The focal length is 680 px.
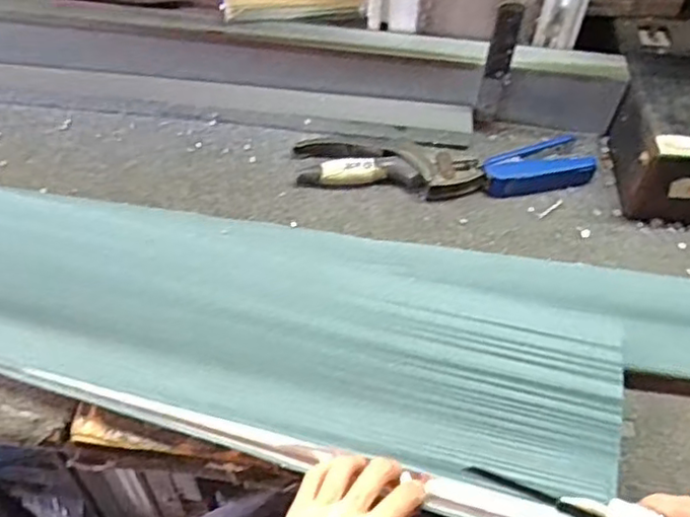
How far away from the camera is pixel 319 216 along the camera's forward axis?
623 millimetres

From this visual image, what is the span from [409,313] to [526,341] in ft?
0.29

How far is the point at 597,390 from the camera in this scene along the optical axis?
47.7cm

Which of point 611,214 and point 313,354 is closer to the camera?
point 313,354

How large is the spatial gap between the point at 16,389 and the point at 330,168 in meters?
0.32

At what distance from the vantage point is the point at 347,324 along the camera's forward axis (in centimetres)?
50.0

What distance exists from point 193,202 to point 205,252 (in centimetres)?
10.5

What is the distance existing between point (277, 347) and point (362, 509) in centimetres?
13.1

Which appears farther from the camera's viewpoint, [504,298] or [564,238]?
[564,238]

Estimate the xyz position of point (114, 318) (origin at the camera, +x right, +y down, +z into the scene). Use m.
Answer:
(-0.173, 0.045, 0.507)

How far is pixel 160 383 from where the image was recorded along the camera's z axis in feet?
1.57

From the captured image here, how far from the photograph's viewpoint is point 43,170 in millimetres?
645

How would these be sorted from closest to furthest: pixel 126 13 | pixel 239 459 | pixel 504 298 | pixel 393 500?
pixel 393 500 → pixel 239 459 → pixel 504 298 → pixel 126 13

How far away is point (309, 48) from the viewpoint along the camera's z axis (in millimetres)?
691

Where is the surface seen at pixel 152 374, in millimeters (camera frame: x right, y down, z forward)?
(-137, 83, 482)

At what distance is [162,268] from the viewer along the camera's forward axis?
527 millimetres

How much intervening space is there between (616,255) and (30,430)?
503 mm

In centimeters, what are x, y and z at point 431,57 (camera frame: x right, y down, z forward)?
(8.7, -20.1, 67.4)

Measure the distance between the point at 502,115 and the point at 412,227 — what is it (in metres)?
0.17

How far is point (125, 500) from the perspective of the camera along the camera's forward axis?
2.684ft

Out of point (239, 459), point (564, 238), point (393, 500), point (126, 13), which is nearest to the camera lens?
point (393, 500)

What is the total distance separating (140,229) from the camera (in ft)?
1.81

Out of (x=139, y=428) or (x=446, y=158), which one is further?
(x=446, y=158)
